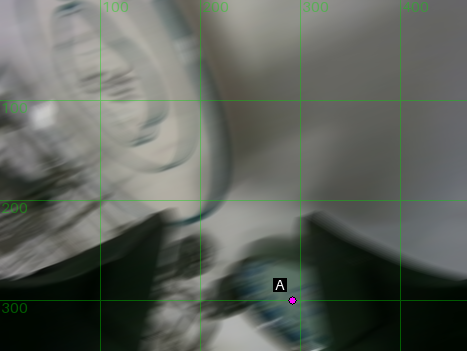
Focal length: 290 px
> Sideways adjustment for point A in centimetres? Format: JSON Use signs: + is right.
{"right_cm": 4.5}
